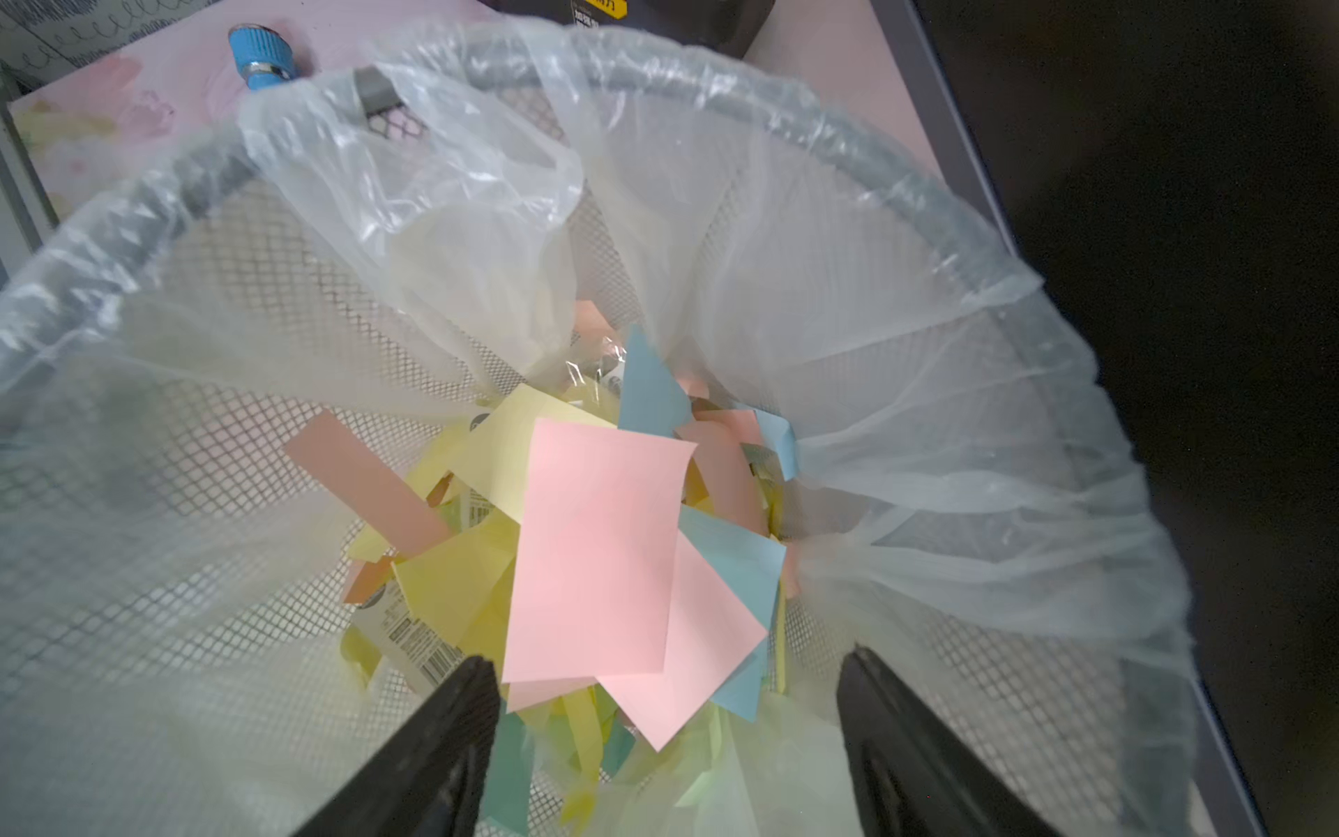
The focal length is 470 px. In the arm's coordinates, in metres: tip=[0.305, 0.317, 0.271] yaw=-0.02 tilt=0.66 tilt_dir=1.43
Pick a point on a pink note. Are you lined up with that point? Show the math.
Pink note: pixel (718, 632)
Going straight down, the gripper lands at: (649, 612)
Error right in the image ≈ 0.023 m
Error up in the image ≈ -0.006 m
Image right, in the arm's axes = (cos(yaw), sin(yaw)) = (cos(-0.02), sin(-0.02)) = (1.000, -0.020)
Image up, in the arm's axes = (-sin(yaw), cos(yaw)) = (0.020, 1.000)
Move = error right × image right + error up × image up = 0.023 × (1.000, -0.020) + (-0.006) × (0.020, 1.000) = (0.023, -0.006) m
New position = tip + move = (0.305, 0.317) + (0.023, -0.006) = (0.328, 0.311) m
Length of the move = √(0.023² + (-0.006)²) = 0.024 m
Lined up (within 0.02 m)? 0.024 ≥ 0.02, so no
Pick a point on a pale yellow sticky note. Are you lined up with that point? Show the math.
Pale yellow sticky note: pixel (448, 579)
Going straight down, the gripper lands at: (649, 612)
Error right in the image ≈ -0.072 m
Error up in the image ≈ 0.008 m
Image right, in the arm's axes = (cos(yaw), sin(yaw)) = (cos(-0.02), sin(-0.02)) = (1.000, -0.020)
Image up, in the arm's axes = (-sin(yaw), cos(yaw)) = (0.020, 1.000)
Move = error right × image right + error up × image up = -0.072 × (1.000, -0.020) + 0.008 × (0.020, 1.000) = (-0.072, 0.009) m
New position = tip + move = (0.305, 0.317) + (-0.072, 0.009) = (0.233, 0.326) m
Length of the move = √((-0.072)² + 0.009²) = 0.073 m
Lined up (within 0.02 m)? 0.073 ≥ 0.02, so no
